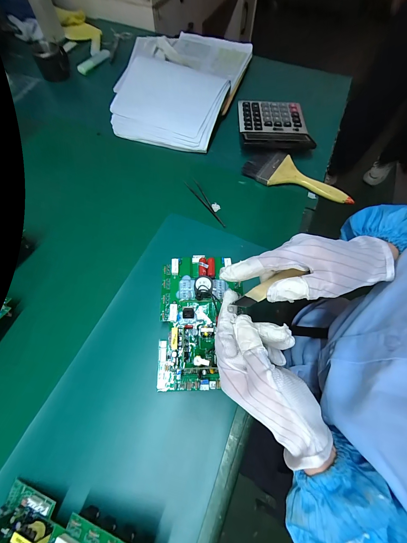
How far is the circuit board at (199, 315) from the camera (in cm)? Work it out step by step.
Opposite edges: (202, 255), (196, 390)
Physical size ≈ 17.8 cm
Size in the image = √((202 - 196)² + (390 - 255)²) = 135 px
Focal length ≈ 240 px
Distance = focal length × physical size / size in the image = 240 × 17.8 / 135 = 31.6 cm
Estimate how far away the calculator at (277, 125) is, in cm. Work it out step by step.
Opposite edges: (240, 139), (315, 142)
Physical size ≈ 16.2 cm
Size in the image = √((315 - 240)² + (142 - 139)²) = 75 px
Distance = focal length × physical size / size in the image = 240 × 16.2 / 75 = 51.8 cm
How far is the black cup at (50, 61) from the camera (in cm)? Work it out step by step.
Opposite edges: (50, 42), (50, 82)
Physical size ≈ 10.2 cm
Size in the image = 82 - 42 = 40 px
Distance = focal length × physical size / size in the image = 240 × 10.2 / 40 = 61.2 cm
